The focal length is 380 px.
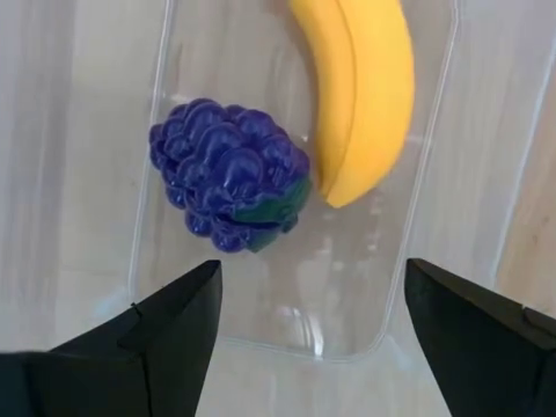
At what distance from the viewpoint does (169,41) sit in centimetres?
15.5

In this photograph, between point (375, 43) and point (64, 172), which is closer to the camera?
point (375, 43)

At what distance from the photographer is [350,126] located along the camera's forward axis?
130mm

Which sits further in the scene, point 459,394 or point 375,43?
point 375,43

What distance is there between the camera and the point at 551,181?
163mm

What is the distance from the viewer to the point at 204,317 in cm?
8.7

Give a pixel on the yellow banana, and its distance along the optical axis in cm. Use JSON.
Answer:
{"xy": [360, 94], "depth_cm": 12.6}

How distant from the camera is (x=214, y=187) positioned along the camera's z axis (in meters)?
0.112

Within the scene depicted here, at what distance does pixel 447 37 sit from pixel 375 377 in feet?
0.502

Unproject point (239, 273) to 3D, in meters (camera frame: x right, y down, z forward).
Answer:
(-0.017, 0.029, 0.168)

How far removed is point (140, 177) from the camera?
162 millimetres

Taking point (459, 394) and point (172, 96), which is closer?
point (459, 394)

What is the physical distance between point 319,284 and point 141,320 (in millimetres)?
111

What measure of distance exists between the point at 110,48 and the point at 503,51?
164 mm

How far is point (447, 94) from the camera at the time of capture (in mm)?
158

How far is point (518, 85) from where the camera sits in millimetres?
158

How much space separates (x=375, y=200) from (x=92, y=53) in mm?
136

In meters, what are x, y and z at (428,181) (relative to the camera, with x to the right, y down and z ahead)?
(0.065, -0.012, 0.163)
